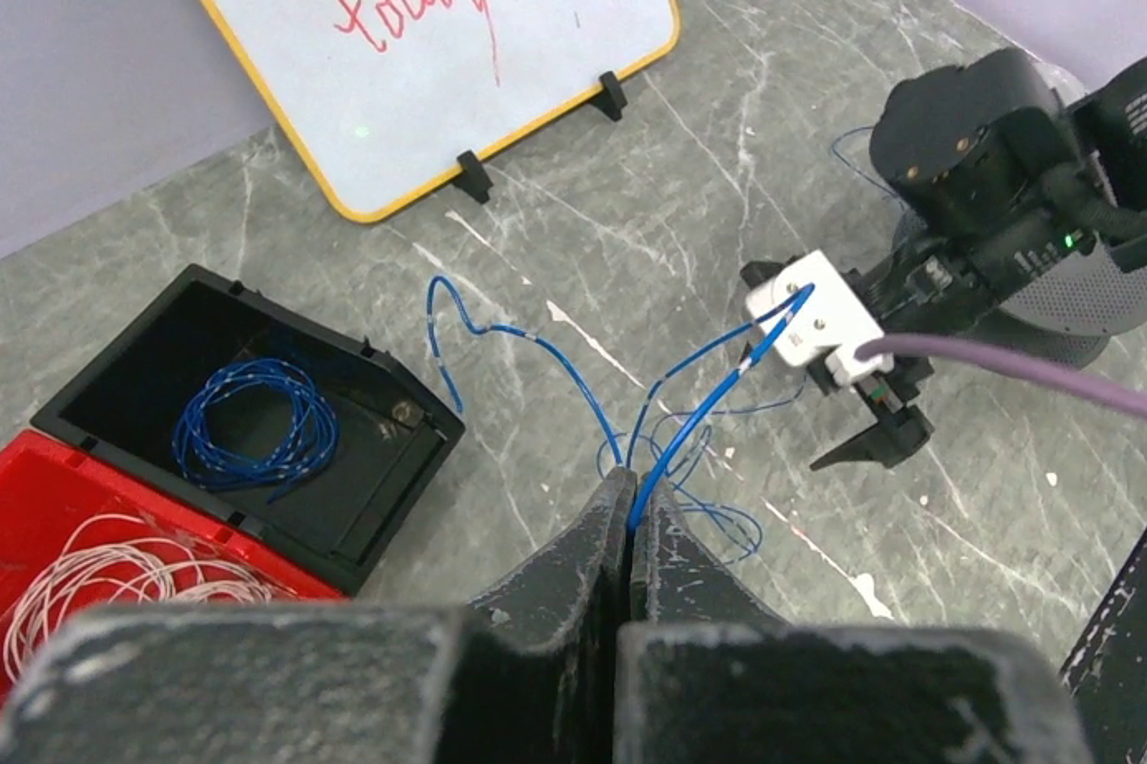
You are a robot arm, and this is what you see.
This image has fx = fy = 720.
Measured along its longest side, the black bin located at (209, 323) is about 0.185 m.
